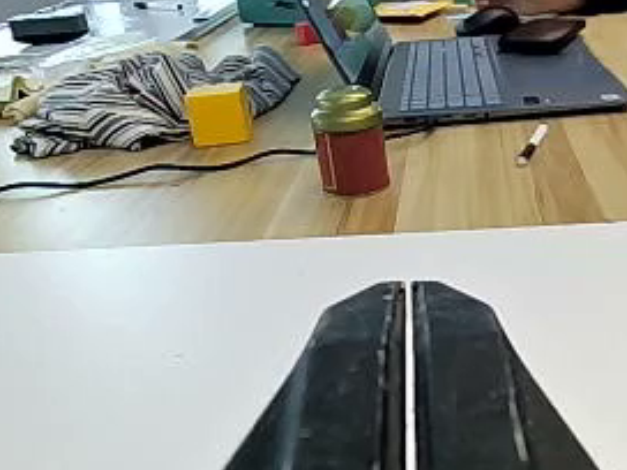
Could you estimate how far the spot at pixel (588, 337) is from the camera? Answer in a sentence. The estimated depth of the spot at pixel (588, 337) from the camera is 12.4 inches.
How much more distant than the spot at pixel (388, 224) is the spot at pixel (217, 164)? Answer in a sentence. The difference in camera distance, the spot at pixel (217, 164) minus the spot at pixel (388, 224), is 6.3 inches.
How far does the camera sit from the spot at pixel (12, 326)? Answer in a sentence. Along the camera's viewing axis, the spot at pixel (12, 326) is 16.0 inches out.
